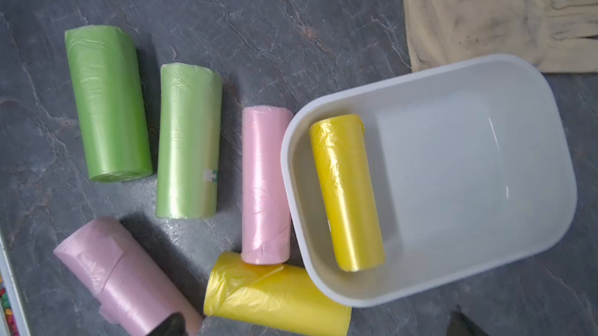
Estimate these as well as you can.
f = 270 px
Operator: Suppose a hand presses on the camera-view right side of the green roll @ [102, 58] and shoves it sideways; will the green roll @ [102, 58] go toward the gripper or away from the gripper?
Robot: away from the gripper
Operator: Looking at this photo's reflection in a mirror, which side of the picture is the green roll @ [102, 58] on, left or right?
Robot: right
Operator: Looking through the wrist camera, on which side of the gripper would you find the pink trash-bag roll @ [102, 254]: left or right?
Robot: left
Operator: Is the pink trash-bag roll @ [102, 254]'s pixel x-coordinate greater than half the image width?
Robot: no
